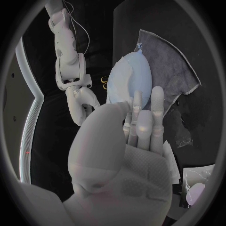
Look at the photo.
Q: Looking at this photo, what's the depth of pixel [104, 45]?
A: around 83.1 cm
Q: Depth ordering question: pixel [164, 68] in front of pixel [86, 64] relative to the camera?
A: yes
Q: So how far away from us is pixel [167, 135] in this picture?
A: around 17.8 cm
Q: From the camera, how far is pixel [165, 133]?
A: around 18.3 cm
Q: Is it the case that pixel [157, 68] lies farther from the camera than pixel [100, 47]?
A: no
